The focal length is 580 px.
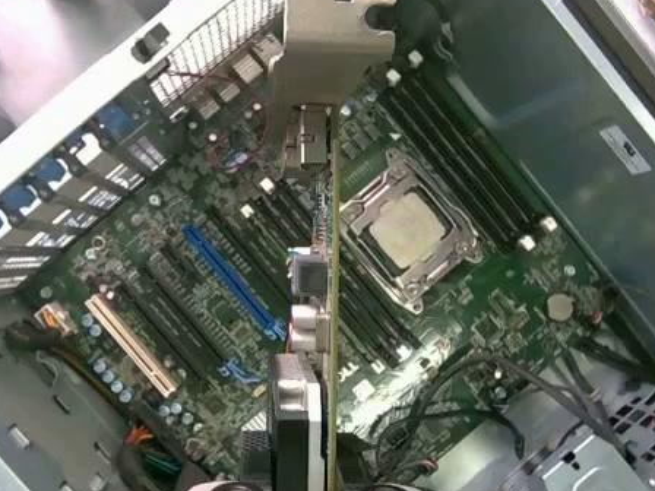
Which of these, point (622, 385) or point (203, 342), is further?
point (622, 385)

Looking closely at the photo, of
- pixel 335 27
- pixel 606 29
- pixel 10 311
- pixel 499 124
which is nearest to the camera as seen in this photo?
pixel 335 27

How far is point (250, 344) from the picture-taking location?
15.77 inches

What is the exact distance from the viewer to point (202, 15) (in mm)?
254

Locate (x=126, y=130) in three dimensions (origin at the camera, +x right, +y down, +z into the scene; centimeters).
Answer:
(-10.2, -5.9, 28.8)

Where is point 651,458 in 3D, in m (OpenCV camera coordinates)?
(0.205, 0.136, 0.377)

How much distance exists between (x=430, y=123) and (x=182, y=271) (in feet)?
0.67

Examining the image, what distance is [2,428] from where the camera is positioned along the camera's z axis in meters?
0.26

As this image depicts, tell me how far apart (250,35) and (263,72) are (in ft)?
0.08

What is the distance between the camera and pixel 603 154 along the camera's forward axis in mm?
334

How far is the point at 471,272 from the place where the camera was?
421 mm

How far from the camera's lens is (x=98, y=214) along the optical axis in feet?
1.23

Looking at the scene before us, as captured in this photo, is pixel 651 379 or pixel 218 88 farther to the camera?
pixel 651 379

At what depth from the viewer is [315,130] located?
14.1cm

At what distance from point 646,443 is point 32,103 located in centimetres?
48.3

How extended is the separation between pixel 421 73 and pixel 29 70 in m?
0.28

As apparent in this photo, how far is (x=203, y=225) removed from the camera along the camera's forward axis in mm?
398

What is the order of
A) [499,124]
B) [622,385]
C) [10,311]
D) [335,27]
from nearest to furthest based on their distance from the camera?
1. [335,27]
2. [10,311]
3. [499,124]
4. [622,385]

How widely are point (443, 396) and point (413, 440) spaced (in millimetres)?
38

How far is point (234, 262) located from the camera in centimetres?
40.0

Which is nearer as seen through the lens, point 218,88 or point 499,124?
point 218,88

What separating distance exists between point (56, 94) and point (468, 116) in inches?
11.69

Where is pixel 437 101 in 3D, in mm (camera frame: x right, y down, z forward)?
(77, -101, 418)
